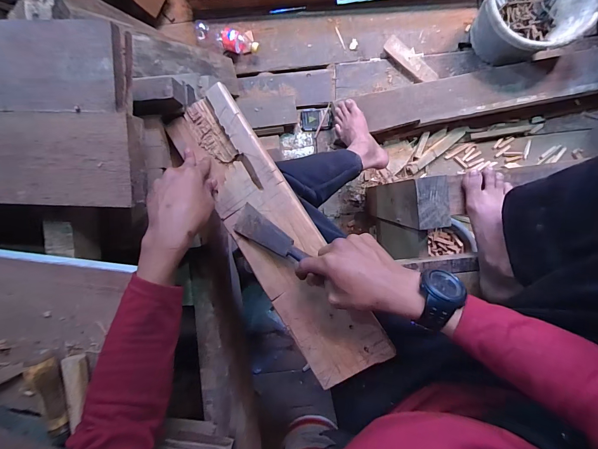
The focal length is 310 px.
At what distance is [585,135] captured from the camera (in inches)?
39.63

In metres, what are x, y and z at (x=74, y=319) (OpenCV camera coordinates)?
(-0.305, 0.129, 0.424)

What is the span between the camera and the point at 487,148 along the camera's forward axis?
3.350 ft

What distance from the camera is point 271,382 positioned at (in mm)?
1186

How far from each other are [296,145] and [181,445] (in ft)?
2.815

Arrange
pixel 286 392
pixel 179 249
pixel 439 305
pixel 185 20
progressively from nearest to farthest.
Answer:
pixel 439 305 → pixel 179 249 → pixel 185 20 → pixel 286 392

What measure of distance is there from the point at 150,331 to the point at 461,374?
0.402 m

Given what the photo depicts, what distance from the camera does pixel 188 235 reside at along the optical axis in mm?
376

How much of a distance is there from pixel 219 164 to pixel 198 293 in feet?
0.911

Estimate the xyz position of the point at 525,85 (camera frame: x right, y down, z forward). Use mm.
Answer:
(662, -407, 913)

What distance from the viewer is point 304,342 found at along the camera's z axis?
17.98 inches

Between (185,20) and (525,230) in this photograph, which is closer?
(525,230)

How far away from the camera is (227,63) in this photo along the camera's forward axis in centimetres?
94.8

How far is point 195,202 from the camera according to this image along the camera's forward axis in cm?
39.6

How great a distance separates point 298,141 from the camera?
3.444ft

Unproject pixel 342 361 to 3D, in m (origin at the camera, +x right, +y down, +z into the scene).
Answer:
(0.062, 0.195, 0.444)

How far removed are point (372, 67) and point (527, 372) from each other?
3.138 feet

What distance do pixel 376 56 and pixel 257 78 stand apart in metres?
0.390

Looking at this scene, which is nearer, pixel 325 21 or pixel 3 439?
pixel 3 439

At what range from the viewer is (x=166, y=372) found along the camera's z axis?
38.1 cm

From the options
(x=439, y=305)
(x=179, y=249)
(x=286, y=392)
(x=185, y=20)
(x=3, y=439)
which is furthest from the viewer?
(x=286, y=392)

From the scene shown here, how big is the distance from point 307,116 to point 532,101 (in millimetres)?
673
